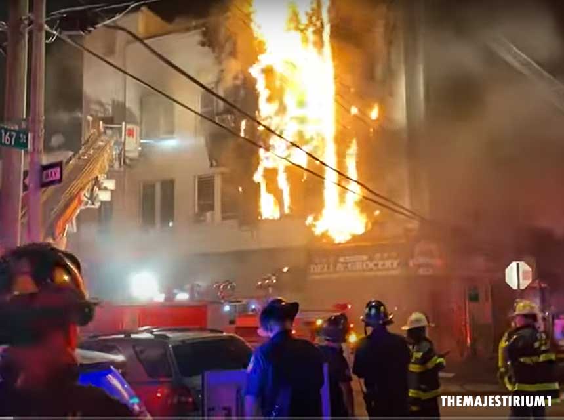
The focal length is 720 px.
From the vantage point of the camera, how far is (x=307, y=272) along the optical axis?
56.0ft

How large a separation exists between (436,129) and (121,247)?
9.08 metres

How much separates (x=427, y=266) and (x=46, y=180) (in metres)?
9.67

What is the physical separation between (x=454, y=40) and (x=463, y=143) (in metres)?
2.44

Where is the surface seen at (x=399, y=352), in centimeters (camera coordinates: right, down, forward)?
(79, 96, 484)

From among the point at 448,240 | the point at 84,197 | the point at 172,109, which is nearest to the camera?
the point at 84,197

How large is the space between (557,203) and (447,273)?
3.61 m

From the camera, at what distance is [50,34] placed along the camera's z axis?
9461 mm

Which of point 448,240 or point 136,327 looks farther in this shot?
point 448,240

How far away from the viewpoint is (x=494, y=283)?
749 inches

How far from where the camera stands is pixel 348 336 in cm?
1083

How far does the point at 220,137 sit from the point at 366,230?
15.5ft

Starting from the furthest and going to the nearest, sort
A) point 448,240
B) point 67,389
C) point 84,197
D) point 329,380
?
point 448,240
point 84,197
point 329,380
point 67,389

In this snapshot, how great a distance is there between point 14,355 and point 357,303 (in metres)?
14.6

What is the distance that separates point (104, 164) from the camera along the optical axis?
11320mm

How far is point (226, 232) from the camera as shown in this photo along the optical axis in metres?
19.0

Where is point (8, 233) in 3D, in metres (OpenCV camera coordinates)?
(-2.70, 0.24, 7.10)

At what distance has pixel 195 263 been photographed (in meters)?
19.5

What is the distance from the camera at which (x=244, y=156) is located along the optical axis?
745 inches

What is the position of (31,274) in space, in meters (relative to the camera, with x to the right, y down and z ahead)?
(-1.15, 0.29, 3.29)

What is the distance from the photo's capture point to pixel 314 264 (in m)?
16.9

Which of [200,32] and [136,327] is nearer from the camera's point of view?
[136,327]
